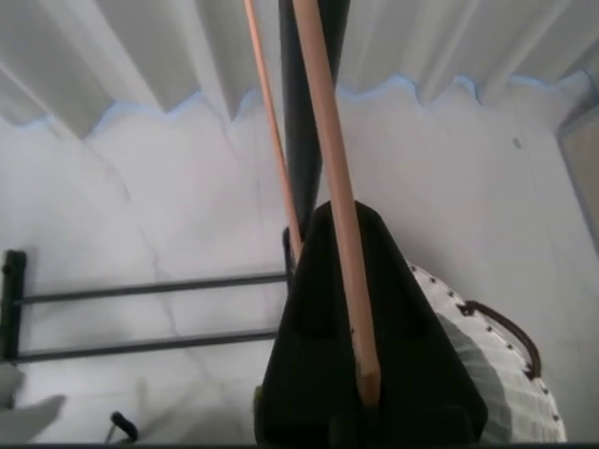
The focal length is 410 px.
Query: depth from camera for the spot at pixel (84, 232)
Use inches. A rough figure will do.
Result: Somewhere near 43 inches.
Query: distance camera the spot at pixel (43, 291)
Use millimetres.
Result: 1043 millimetres from the camera.
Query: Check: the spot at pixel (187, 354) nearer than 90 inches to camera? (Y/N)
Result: Y
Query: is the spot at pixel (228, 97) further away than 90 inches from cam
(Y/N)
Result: N
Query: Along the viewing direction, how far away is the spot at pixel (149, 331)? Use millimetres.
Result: Roughly 1024 millimetres.
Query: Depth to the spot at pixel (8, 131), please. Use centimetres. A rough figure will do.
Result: It's about 115 centimetres away.
